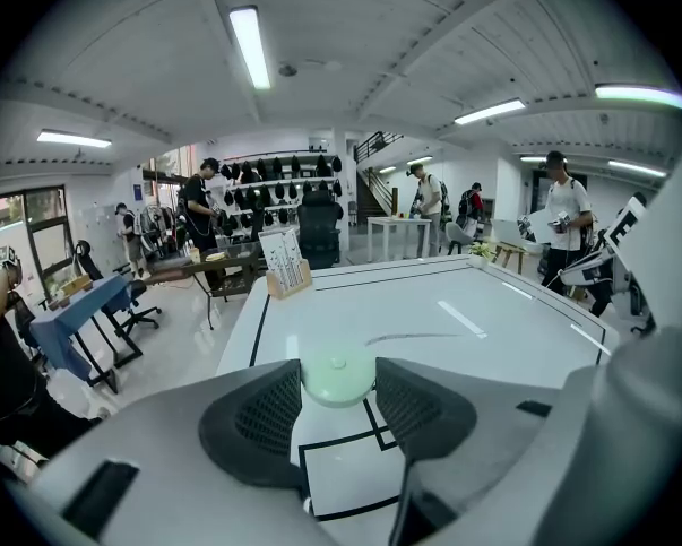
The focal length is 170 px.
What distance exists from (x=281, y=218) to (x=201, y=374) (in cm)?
246.6

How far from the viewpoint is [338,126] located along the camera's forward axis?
2.864 meters

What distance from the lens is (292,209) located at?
2784 mm

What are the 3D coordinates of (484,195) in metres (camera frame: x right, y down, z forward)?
(3.773, -2.071, 3.531)

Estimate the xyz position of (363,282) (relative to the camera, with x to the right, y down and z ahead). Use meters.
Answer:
(0.056, 0.022, 0.418)

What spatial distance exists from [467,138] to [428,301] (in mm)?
5521

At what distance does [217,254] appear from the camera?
47.84 inches

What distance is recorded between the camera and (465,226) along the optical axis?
342.6cm

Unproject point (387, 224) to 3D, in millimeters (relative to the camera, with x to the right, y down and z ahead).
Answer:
(637, -671, 2271)

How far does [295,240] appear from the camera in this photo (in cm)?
38.5

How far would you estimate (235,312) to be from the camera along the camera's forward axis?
173.3cm

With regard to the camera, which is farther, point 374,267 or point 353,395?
point 374,267

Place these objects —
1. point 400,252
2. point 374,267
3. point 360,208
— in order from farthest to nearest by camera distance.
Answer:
1. point 360,208
2. point 400,252
3. point 374,267

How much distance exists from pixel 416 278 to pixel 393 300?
130mm

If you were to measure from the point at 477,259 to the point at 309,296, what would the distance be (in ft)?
1.696

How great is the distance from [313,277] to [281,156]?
285.2 cm

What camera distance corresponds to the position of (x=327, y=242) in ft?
6.712

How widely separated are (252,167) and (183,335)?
103.03 inches

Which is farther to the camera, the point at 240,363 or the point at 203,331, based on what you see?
the point at 203,331

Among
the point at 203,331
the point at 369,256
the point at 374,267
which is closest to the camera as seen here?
the point at 374,267

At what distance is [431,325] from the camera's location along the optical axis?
0.261 metres

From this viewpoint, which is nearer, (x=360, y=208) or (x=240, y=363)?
(x=240, y=363)

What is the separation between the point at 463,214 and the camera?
134.53 inches
